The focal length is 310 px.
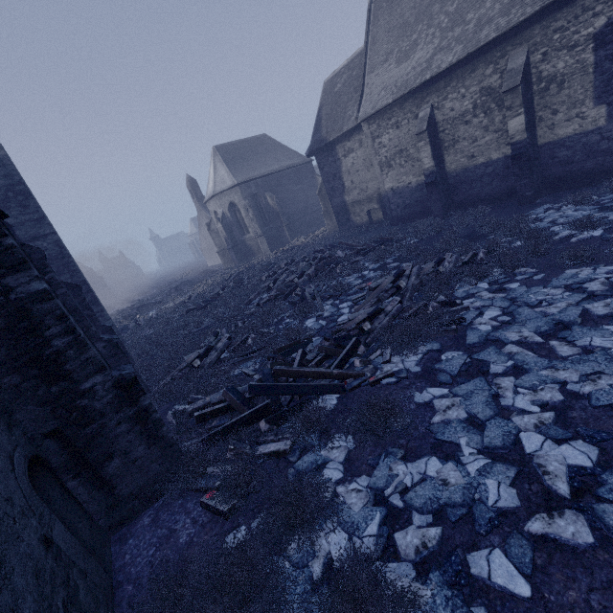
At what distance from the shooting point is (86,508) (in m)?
4.72

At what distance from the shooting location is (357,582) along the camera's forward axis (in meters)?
2.77

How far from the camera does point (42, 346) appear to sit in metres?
4.31

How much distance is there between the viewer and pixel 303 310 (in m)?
10.8

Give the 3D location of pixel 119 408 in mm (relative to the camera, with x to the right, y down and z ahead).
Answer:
(-2988, 1628, 4891)

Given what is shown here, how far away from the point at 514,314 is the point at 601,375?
2.21 meters

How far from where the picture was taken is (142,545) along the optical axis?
4566 millimetres

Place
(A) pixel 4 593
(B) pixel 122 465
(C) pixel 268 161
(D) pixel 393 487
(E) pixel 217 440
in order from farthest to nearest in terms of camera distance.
(C) pixel 268 161 > (E) pixel 217 440 > (B) pixel 122 465 > (D) pixel 393 487 > (A) pixel 4 593

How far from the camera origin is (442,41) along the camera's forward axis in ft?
48.8

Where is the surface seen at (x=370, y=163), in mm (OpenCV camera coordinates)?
(4419, -9935, 21266)

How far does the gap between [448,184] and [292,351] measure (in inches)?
586

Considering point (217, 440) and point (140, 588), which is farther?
point (217, 440)

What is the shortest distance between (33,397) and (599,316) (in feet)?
29.8

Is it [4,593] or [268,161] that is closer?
[4,593]

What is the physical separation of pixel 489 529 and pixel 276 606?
2.31 meters

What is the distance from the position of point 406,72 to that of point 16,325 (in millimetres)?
20096

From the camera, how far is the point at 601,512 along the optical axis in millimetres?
2865

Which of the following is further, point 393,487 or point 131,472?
point 131,472

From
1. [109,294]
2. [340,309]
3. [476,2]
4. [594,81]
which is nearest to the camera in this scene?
[340,309]

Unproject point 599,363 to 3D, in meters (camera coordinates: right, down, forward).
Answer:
(4.21, 0.82, 4.41)

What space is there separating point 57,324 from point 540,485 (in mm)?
6433

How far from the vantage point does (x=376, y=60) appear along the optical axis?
18.6 meters

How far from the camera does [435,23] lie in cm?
1531
